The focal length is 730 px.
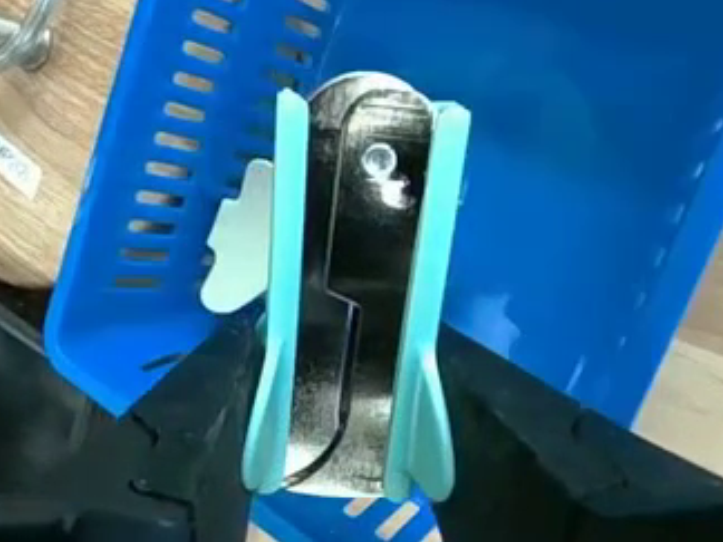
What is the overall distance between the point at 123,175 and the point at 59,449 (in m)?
0.123

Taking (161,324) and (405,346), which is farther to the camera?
(161,324)

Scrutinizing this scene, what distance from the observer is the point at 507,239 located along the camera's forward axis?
0.529 feet

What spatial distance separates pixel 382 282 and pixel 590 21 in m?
0.089

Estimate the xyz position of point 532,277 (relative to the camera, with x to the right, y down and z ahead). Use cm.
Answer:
(3.5, 0.1, 15.9)

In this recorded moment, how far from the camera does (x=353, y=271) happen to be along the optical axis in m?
0.096

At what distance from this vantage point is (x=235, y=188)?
176mm

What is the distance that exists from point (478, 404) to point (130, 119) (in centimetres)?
10.0

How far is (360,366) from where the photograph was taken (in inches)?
3.88

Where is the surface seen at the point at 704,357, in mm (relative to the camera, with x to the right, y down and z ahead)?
(66, 17, 151)

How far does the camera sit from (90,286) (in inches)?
6.10

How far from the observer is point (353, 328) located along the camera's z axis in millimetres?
98

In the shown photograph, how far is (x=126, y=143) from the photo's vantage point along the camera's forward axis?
14.7cm

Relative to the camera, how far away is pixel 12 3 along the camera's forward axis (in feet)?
0.638

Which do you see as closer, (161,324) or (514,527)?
(514,527)

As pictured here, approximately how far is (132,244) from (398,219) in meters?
0.086

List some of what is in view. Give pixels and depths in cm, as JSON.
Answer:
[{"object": "teal staple remover", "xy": [342, 291], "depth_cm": 9.6}]

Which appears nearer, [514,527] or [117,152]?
[514,527]
